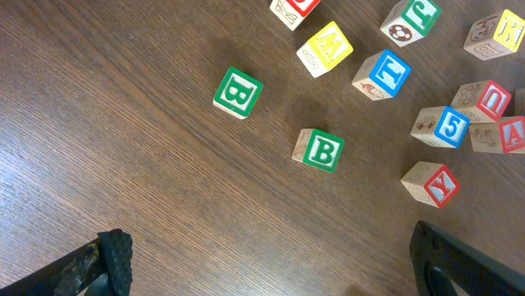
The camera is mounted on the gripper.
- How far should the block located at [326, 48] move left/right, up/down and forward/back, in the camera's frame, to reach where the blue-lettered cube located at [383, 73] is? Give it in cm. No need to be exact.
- Right by 5 cm; down by 2 cm; forward by 1 cm
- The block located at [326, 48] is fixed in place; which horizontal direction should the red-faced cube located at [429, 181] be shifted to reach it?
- Left
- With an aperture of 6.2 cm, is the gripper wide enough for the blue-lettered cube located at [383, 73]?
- Yes
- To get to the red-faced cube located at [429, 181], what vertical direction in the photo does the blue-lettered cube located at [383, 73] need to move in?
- Down
